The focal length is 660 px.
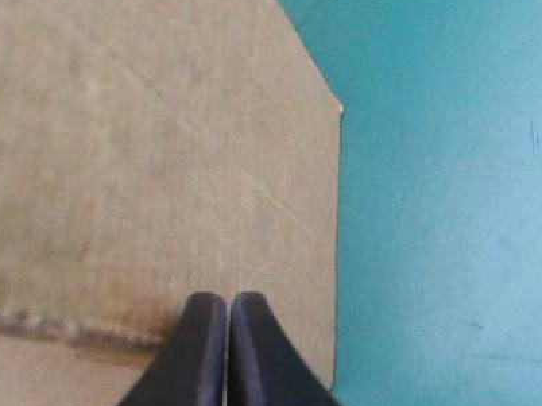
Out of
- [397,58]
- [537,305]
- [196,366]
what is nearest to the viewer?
[196,366]

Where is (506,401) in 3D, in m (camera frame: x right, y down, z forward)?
(0.070, 0.059, 0.212)

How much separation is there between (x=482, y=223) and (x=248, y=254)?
0.096 metres

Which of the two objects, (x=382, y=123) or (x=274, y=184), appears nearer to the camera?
(x=274, y=184)

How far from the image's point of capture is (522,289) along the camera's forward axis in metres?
0.218

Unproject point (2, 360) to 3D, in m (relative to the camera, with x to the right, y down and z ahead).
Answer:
(-0.113, 0.067, 0.279)

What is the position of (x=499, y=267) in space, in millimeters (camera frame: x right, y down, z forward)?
(72, 20, 222)

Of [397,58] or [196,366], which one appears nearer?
[196,366]

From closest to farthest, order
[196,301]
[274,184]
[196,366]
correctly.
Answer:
[196,366] < [196,301] < [274,184]

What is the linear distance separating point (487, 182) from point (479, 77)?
3.8 centimetres

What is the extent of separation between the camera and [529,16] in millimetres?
238

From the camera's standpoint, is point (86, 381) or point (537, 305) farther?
point (86, 381)

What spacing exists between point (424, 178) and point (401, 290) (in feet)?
0.130

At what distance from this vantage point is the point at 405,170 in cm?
24.0

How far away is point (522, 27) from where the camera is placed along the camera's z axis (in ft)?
0.780

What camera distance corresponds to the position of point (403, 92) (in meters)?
0.247

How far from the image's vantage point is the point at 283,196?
0.192 metres

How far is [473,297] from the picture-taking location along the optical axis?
22.2cm

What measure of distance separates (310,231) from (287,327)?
0.116ft

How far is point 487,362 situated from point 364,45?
12.1 centimetres

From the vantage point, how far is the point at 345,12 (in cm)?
26.4

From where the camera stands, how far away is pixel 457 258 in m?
0.227

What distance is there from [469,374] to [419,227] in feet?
0.160
